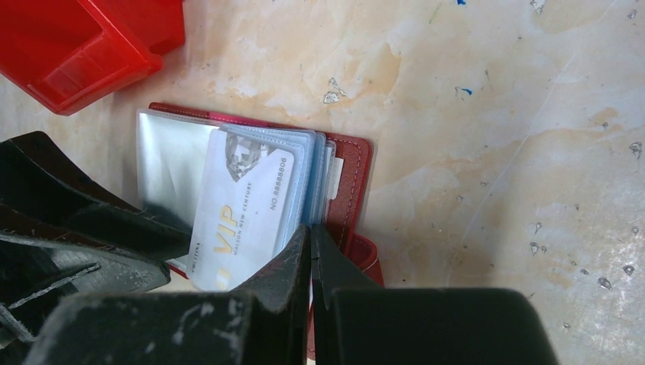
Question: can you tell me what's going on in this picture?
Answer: a black gripper is over an open red card holder with clear plastic sleeves and a vip card, on a worn cream and tan surface with a red plastic container nearby.

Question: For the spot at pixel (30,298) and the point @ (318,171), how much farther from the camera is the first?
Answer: 2.2 centimeters

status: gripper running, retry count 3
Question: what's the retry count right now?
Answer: it's 3

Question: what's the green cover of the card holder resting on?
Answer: the cover is actually red, and it's resting on a cream and tan marbled surface.

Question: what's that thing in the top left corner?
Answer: it's a red plastic container, like a small bin or tray.

